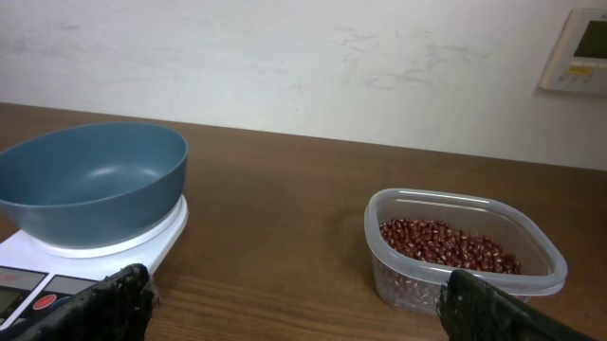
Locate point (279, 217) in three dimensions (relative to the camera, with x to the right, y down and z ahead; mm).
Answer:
(-27, 61, 396)

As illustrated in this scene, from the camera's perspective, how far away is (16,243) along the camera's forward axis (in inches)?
11.70

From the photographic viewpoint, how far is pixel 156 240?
31.0cm

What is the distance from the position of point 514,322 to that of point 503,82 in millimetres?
593

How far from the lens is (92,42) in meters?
0.598

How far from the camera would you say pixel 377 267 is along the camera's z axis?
0.930 feet

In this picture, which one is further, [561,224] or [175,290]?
[561,224]

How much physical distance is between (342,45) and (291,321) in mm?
454

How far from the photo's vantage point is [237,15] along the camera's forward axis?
542 mm

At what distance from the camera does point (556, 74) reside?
50.7cm

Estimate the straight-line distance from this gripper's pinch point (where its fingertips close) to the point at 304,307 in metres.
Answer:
0.210

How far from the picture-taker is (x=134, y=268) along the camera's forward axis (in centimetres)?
8.7

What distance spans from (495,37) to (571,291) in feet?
1.297

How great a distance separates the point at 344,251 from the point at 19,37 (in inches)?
29.85

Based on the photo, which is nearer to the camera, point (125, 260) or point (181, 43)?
point (125, 260)

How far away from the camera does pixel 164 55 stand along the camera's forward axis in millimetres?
592

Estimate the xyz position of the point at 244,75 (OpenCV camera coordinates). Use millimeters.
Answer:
(-108, -182, 590)

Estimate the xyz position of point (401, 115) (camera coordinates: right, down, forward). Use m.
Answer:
(0.193, -0.105, 0.587)

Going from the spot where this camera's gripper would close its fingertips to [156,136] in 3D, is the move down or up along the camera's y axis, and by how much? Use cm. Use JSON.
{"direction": "up", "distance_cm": 7.4}

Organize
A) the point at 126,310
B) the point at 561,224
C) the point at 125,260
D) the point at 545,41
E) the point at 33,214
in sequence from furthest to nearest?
the point at 545,41
the point at 561,224
the point at 125,260
the point at 33,214
the point at 126,310

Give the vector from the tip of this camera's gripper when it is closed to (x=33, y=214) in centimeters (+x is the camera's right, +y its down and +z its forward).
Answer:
(-20.0, -0.1, 13.3)

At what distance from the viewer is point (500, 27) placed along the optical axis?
0.497 meters

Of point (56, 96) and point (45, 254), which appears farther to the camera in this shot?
point (56, 96)

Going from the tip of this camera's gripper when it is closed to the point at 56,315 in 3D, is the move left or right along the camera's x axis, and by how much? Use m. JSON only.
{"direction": "left", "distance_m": 0.049}

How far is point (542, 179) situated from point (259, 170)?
493mm

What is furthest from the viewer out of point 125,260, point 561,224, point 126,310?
point 561,224

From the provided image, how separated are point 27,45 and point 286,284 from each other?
0.724 m
